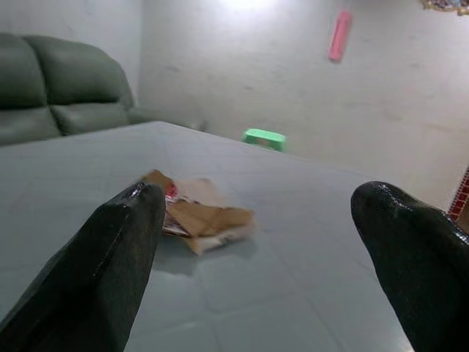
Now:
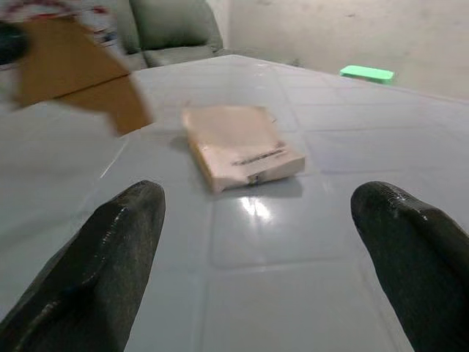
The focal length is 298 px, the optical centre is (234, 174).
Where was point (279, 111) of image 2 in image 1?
[217, 179]
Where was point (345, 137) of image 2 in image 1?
[272, 201]
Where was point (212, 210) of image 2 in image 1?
[199, 267]
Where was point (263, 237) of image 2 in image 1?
[242, 283]
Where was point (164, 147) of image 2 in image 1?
hidden
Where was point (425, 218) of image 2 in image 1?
on the gripper
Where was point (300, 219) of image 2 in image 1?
[262, 268]
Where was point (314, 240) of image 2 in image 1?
[275, 281]
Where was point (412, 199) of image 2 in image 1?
on the gripper
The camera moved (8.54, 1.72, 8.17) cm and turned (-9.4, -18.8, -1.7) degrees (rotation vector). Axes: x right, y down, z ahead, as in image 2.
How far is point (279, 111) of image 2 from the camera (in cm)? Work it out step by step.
Same point in image 1: (217, 179)
Lens distortion: small
Without the rotation = (217, 179) rotated by (9.4, 18.8, 1.7) degrees = (318, 130)
Parallax in x = 318 − 279 = 39 px
Pixels from centre = 318 − 234 = 84 px
Depth = (focal length × move right − pixels from centre × move ahead) ÷ parallax = (298 × 8.54 − 84 × 8.17) ÷ 39 = (2544.92 − 686.28) ÷ 39 = 1858.64 ÷ 39 = 47.7 cm
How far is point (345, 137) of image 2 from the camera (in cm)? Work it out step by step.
Same point in image 1: (272, 201)
Lens distortion: small
Without the rotation = (272, 201) rotated by (9.4, 18.8, 1.7) degrees = (380, 155)
Parallax in x = 380 − 345 = 35 px
Pixels from centre = 380 − 234 = 146 px
Depth = (focal length × move right − pixels from centre × move ahead) ÷ parallax = (298 × 8.54 − 146 × 8.17) ÷ 35 = (2544.92 − 1192.82) ÷ 35 = 1352.1 ÷ 35 = 38.6 cm
